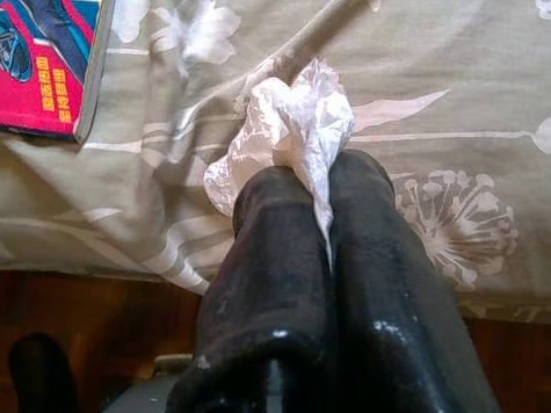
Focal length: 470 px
Prompt: How far off is the spot at pixel (150, 247) from whoever took this picture?
Response: 0.236 m.

Prompt: Is the spot at pixel (239, 208) nearer to the point the photo was taken from than the spot at pixel (434, 241)? Reply YES or NO.
Response: YES.

Prompt: Is the spot at pixel (461, 215) less than 0.3 m away from where the picture was taken? Reply YES or NO.
Response: YES.

Prompt: What's the 3D distance the spot at pixel (376, 151) to the spot at pixel (239, 208)?
Response: 0.148 m.

Prompt: checking depth order, the spot at pixel (368, 167) or the spot at pixel (376, 151) nearer the camera?
Response: The spot at pixel (368, 167).

